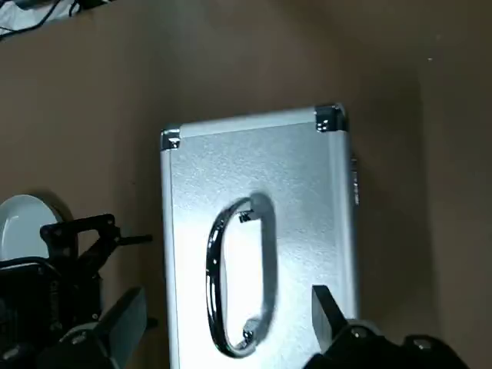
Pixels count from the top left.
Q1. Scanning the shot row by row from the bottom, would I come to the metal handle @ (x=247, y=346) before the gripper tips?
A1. Yes.

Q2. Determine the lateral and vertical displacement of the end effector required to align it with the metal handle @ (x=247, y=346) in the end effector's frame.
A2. Shift 1 centimetre to the right and 7 centimetres down.

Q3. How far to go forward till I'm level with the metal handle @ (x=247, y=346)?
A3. 5 centimetres or so.

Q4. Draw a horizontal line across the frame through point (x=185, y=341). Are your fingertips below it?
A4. No.

